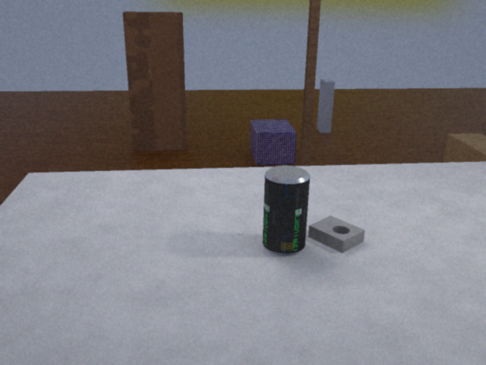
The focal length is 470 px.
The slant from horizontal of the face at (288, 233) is 90°.
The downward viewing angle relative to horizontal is 22°.
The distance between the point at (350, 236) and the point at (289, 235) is 4 inches.
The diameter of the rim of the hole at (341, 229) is 1 inch.
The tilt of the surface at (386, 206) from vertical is 90°.
